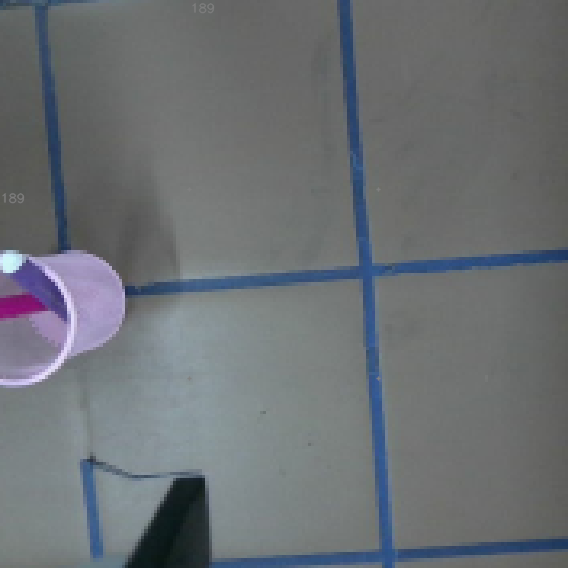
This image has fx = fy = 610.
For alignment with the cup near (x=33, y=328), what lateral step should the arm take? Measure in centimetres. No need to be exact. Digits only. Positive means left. 27
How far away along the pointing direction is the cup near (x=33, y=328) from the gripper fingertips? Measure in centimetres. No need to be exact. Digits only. 33
